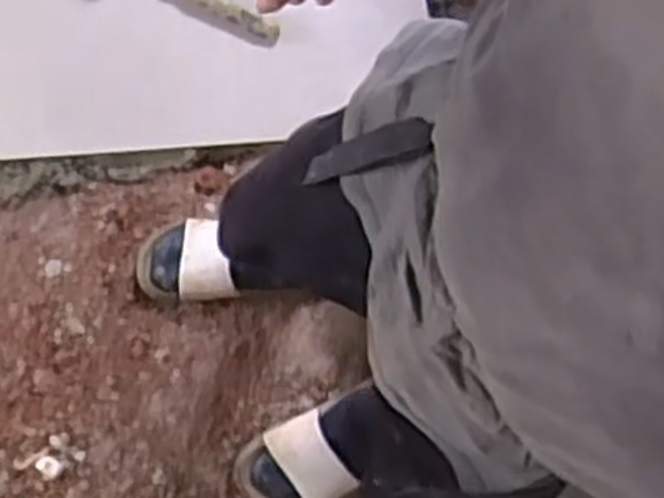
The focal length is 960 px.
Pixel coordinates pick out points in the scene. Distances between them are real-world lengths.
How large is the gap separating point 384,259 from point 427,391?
0.083 m

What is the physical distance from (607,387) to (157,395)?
0.998 metres

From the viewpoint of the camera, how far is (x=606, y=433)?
378mm

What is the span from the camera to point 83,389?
4.155 ft

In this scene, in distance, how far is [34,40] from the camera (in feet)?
4.228

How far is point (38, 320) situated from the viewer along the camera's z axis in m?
1.264

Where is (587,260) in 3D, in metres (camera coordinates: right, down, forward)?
(0.082, 0.002, 0.353)

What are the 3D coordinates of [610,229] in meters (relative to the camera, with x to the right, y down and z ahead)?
(0.084, -0.008, 0.332)

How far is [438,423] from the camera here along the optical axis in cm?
60.9

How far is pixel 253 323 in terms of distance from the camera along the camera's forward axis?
133.1 centimetres

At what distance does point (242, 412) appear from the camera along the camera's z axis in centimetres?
132.3

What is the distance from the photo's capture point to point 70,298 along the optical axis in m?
1.275

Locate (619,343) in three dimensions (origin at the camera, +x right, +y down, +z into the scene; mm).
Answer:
(91, 30, 353)

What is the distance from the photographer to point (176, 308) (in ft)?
4.302
